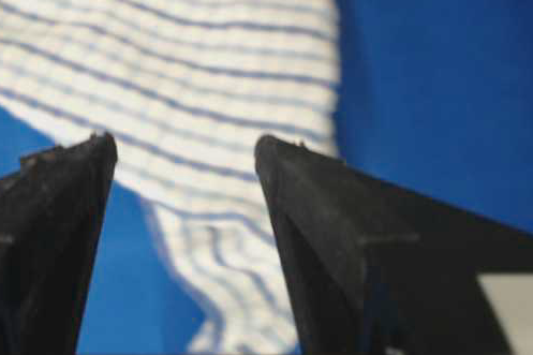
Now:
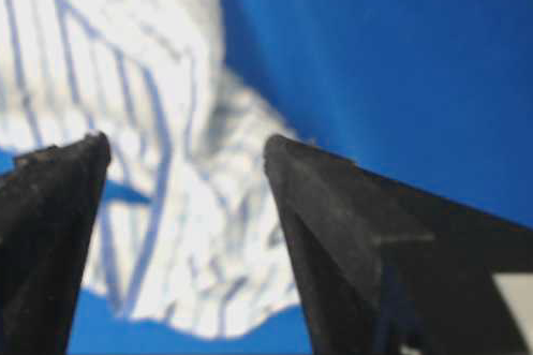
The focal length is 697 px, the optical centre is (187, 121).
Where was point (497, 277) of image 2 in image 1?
on the gripper
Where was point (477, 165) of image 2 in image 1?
[491, 176]
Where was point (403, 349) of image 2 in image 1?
on the gripper
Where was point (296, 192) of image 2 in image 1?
on the gripper
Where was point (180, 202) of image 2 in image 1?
[195, 195]
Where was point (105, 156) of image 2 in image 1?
on the gripper
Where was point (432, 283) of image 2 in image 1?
on the gripper
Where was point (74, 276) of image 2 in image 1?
on the gripper
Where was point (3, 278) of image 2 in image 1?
on the gripper
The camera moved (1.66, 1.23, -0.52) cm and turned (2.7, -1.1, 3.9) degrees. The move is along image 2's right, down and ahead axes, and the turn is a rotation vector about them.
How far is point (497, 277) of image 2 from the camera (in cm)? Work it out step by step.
Same point in image 1: it moves with the camera, so can't triangulate
Estimated depth: about 7.8 cm
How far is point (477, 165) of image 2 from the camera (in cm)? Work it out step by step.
Same point in image 1: (491, 176)
Lens distortion: small
With the camera's turn undone = (491, 176) rotated by (-2.7, 1.1, -3.9) degrees = (513, 188)
Parallax in x = 513 - 477 = 36 px
Pixels from centre = 513 - 187 = 326 px
Depth = (focal length * move right - pixels from centre * move ahead) / parallax = (697 * 1.66 - 326 * (-0.52)) / 36 = (1157.02 - (-169.52)) / 36 = 1326.54 / 36 = 36.8 cm
